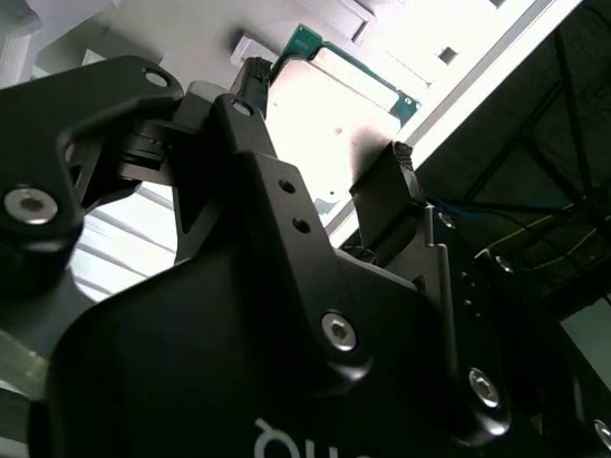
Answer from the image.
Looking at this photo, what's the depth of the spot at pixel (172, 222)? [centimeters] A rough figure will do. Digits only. 35
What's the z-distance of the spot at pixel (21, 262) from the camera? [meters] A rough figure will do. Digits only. 0.06
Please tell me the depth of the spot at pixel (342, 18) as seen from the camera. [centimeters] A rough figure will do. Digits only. 25
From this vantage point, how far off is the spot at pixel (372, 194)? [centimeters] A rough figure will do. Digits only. 16
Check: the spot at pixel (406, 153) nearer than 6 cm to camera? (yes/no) No
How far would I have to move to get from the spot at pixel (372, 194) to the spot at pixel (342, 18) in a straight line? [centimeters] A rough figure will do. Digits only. 14
